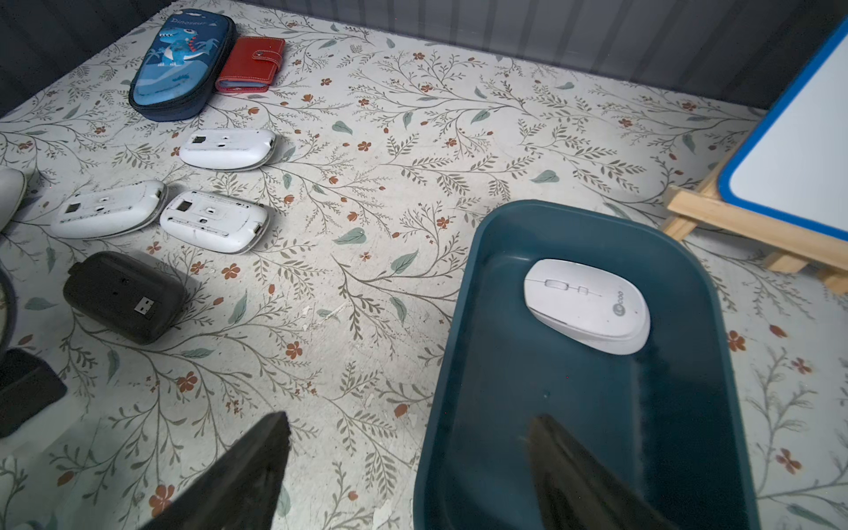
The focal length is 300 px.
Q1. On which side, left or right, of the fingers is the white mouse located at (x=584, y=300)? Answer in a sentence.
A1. Relative to my fingers, the white mouse located at (x=584, y=300) is on my right.

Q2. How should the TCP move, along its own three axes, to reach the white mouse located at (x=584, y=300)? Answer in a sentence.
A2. Using the gripper's own axes, the move from the fingertips to the white mouse located at (x=584, y=300) is 13.4 centimetres right, 4.2 centimetres down and 13.2 centimetres forward.

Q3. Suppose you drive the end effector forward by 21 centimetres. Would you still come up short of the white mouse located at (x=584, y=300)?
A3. No

